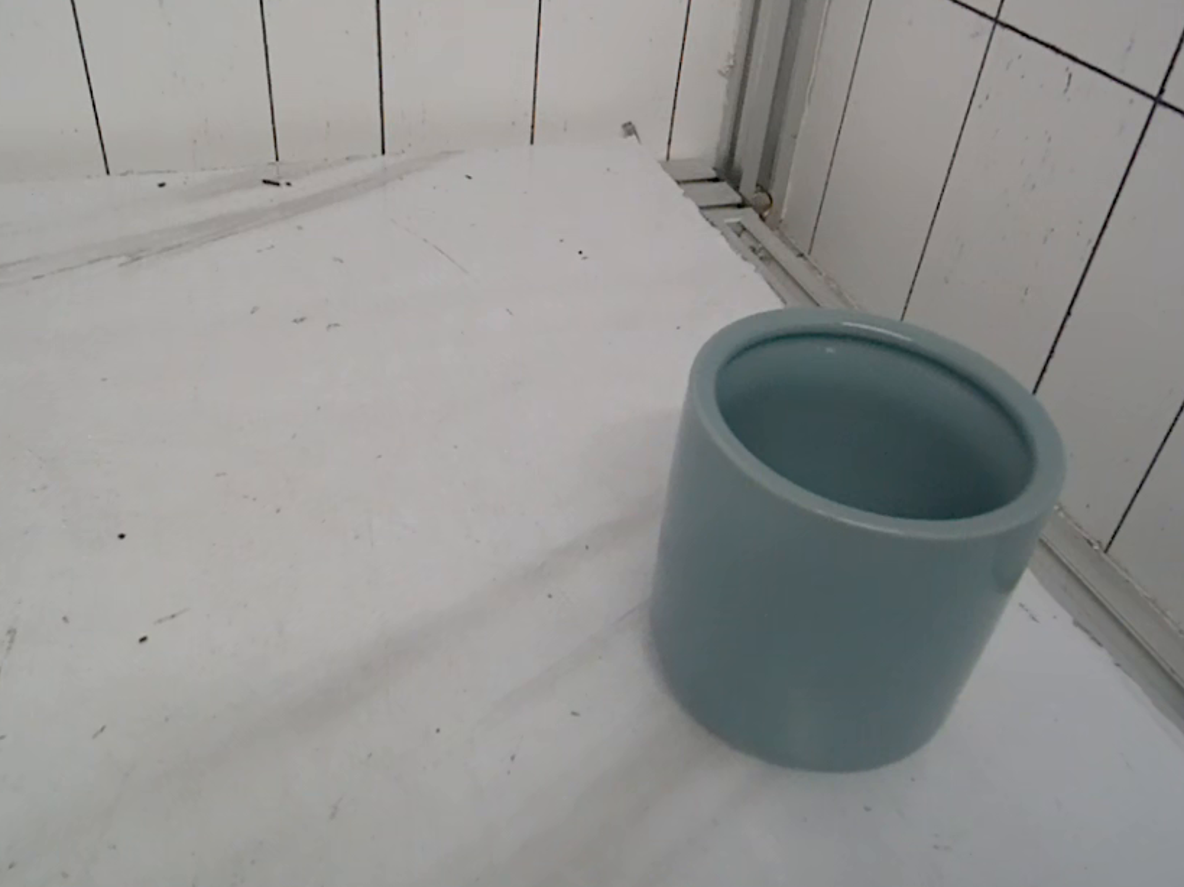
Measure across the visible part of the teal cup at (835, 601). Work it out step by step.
Real size ≈ 10.0 cm
Edge pixels: (796, 769), (901, 324)
Apparent size = √((901 − 796)² + (769 − 324)²) = 457 px
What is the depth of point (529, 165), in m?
0.492
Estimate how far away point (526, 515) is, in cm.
29.0
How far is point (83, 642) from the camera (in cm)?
24.3
